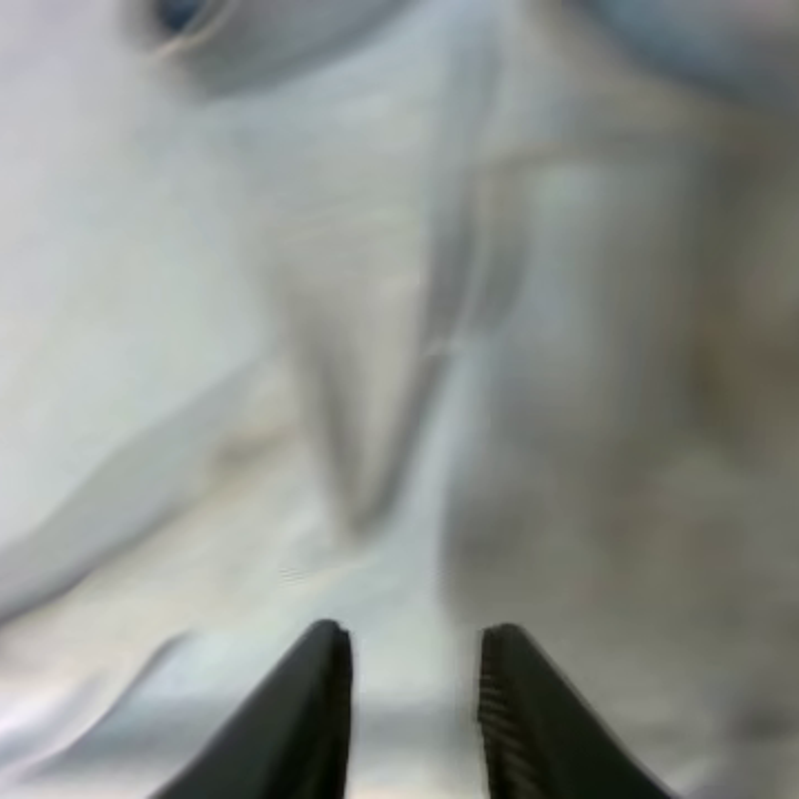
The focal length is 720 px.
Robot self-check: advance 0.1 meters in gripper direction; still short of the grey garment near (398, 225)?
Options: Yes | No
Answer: No
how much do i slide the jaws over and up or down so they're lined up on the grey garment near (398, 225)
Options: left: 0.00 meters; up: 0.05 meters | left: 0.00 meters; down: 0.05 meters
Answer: left: 0.00 meters; up: 0.05 meters
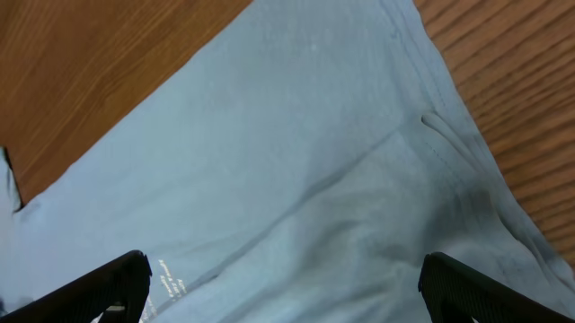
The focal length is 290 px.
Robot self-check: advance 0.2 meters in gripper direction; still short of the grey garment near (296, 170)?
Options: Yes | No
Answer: No
